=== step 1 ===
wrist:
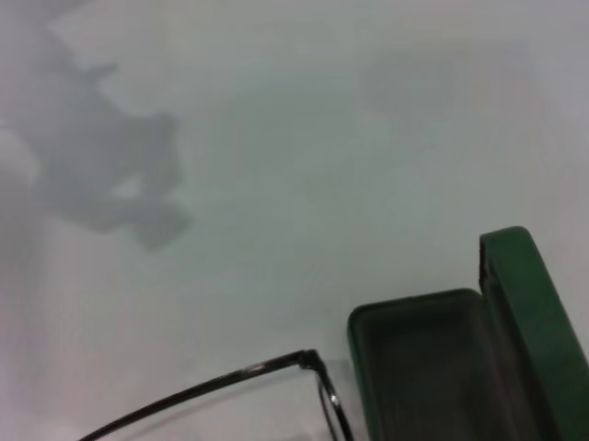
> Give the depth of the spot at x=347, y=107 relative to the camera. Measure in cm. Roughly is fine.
29cm.
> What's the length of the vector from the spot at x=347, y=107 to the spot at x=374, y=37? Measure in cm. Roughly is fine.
5cm.
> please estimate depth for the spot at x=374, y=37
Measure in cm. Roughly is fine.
32cm.
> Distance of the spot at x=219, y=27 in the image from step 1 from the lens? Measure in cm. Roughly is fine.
32cm.
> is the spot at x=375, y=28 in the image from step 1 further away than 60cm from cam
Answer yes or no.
No.
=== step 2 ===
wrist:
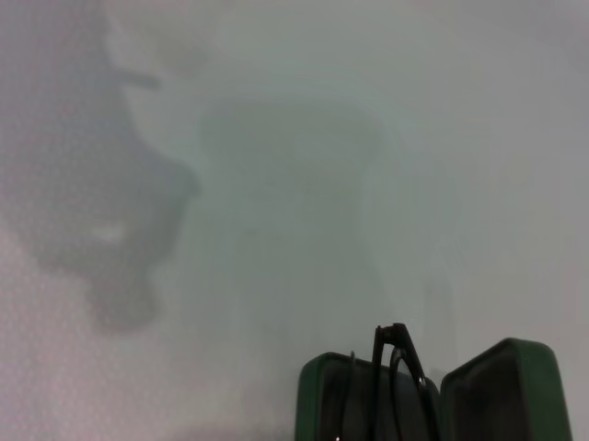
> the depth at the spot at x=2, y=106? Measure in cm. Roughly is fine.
18cm.
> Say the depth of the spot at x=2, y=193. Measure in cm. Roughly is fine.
17cm.
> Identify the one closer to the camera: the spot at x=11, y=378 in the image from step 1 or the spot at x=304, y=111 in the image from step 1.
The spot at x=11, y=378 in the image from step 1.
